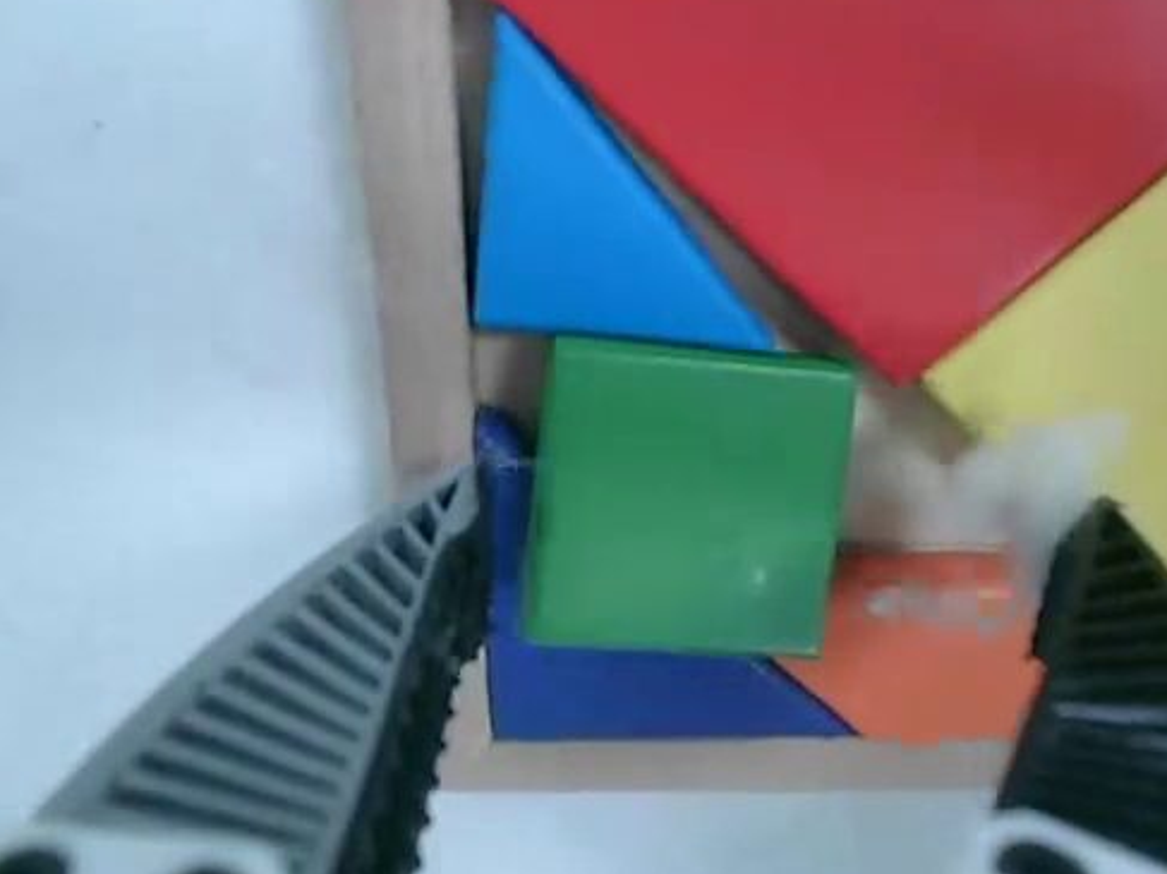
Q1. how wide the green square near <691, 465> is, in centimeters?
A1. About 3.5 cm across.

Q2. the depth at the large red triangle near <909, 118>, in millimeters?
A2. The large red triangle near <909, 118> sits about 115 mm away.

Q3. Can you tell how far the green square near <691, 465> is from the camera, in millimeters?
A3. About 123 mm.

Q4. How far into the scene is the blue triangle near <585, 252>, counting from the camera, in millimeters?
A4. Its depth is about 122 mm.

